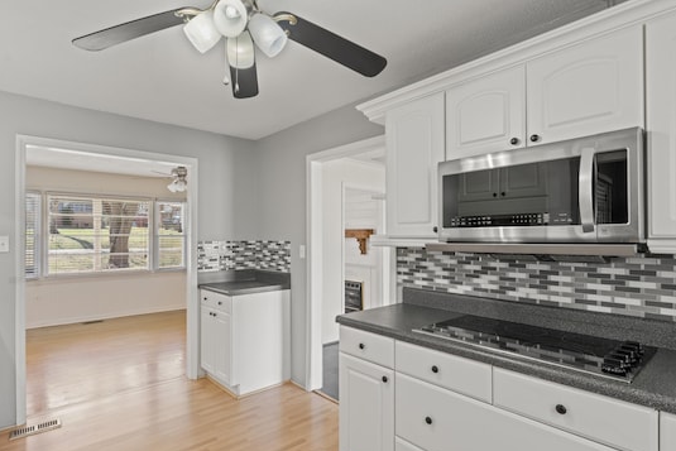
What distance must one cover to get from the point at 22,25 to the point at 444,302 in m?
2.67

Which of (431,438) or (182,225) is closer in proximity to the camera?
(431,438)

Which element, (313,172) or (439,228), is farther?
(313,172)

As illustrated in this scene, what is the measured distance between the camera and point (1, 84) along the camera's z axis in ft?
8.45

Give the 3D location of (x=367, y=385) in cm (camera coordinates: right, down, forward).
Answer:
(15, 83, 205)

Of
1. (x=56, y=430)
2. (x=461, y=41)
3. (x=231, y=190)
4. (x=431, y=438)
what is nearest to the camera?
(x=431, y=438)

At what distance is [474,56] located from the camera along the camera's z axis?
2.33m

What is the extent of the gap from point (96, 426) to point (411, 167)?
2.77m

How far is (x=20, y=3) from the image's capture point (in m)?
1.71

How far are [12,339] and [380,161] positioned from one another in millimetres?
3702

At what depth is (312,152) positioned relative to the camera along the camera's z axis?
11.3 feet

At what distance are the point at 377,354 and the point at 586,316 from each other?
98cm

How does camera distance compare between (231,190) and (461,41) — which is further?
(231,190)

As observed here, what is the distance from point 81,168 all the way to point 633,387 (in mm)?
6712

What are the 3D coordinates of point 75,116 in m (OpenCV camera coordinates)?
(-2.06, -0.85, 3.01)

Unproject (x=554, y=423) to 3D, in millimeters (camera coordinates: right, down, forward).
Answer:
(749, 690, 1402)

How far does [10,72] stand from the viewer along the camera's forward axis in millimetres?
2399

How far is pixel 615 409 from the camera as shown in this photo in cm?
127

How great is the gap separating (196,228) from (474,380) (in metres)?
2.82

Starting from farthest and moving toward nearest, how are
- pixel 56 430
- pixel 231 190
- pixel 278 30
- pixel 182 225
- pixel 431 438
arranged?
pixel 182 225 → pixel 231 190 → pixel 56 430 → pixel 431 438 → pixel 278 30

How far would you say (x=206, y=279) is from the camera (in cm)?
373

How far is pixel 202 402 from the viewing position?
3.12 metres

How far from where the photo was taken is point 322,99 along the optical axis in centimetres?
298
